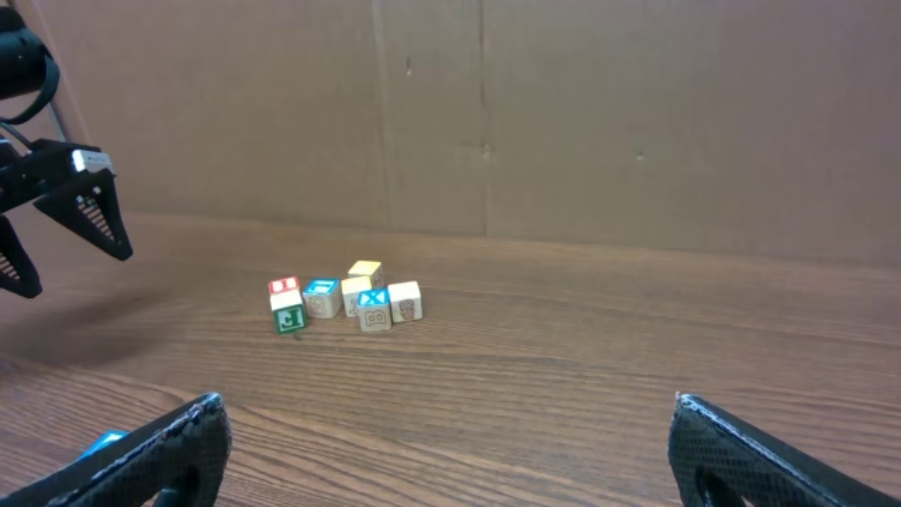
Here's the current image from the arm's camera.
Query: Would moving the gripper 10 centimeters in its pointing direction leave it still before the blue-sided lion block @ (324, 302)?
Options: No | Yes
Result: Yes
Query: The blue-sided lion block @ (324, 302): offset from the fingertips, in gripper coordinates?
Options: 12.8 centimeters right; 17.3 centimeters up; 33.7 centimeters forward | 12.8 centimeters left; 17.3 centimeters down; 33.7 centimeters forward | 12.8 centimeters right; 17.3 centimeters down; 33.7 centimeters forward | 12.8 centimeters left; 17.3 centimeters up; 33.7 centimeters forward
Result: 12.8 centimeters left; 17.3 centimeters down; 33.7 centimeters forward
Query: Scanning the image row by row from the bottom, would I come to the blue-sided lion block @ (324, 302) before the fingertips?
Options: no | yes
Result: no
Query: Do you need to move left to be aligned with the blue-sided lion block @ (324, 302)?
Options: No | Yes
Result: Yes
